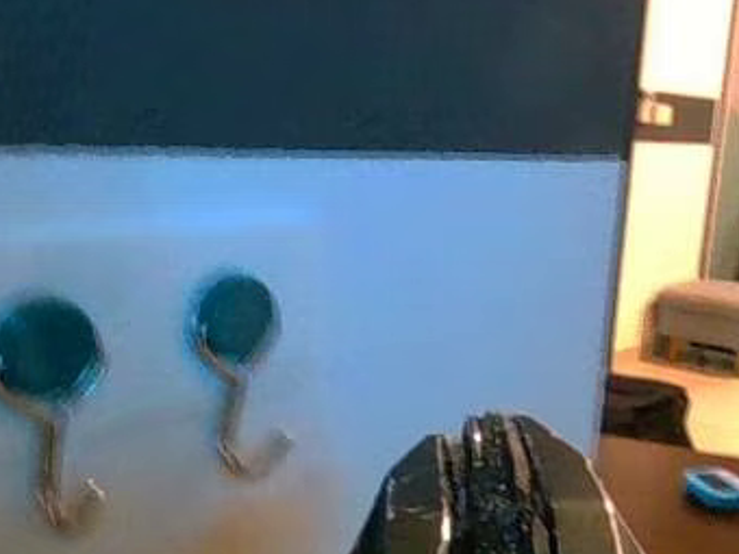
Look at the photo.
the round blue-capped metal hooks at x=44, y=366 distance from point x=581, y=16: 173 mm
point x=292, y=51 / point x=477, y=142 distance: 61 mm
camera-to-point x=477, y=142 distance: 217 mm
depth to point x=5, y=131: 133 mm
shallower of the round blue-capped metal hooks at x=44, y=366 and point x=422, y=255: the round blue-capped metal hooks at x=44, y=366
